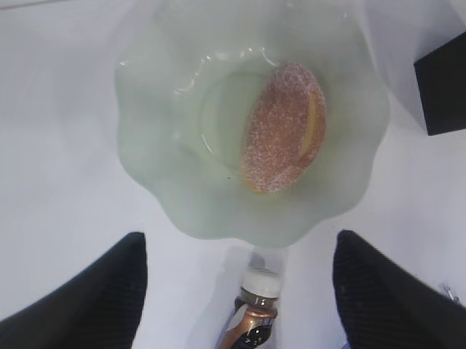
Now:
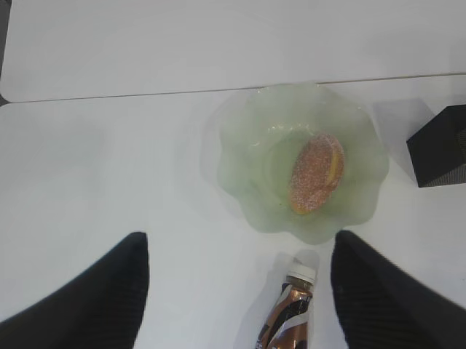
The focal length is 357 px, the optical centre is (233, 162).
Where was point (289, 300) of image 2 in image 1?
[244, 327]
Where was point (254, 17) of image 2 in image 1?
out of view
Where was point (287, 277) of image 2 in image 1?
[242, 290]
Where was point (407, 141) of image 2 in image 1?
[415, 63]
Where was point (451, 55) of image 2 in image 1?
out of view
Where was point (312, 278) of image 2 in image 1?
[276, 290]
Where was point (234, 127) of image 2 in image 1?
[144, 66]
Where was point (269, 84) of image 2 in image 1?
out of view
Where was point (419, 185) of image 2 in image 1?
[429, 132]
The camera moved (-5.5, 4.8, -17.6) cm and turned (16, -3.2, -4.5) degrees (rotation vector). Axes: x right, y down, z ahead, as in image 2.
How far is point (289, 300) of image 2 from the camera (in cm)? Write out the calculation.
Match in image 1: (244, 327)
Lens distortion: small
Corrected for the turn = (244, 327) rotated by (-16, 3.2, 4.5) degrees = (248, 472)
Parallax in y = 472 − 300 = 172 px
Pixels from centre = 472 − 162 = 310 px
Depth = (focal length × move down − pixels from centre × move ahead) / parallax = (357 × 4.8 − 310 × (-17.6)) / 172 = (1713.6 − (-5456)) / 172 = 7169.6 / 172 = 41.7 cm
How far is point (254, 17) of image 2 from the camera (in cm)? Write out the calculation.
Match in image 1: out of view, so can't triangulate
Depth ≈ 59.7 cm
